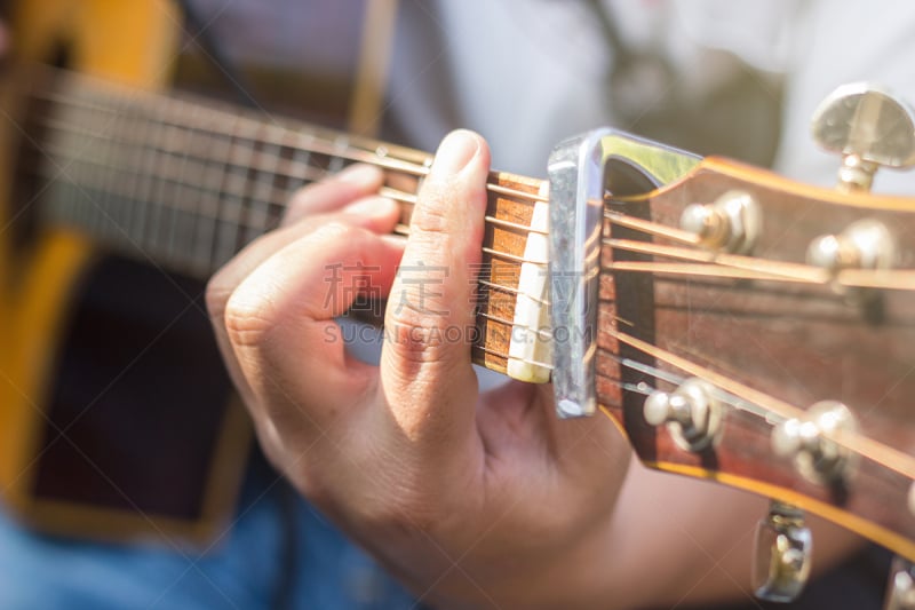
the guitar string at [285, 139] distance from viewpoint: 37.2 cm
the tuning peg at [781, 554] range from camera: 23.7 cm
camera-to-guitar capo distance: 23.8 cm
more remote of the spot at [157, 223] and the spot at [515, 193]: the spot at [157, 223]
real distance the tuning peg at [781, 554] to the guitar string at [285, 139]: 20.0 cm
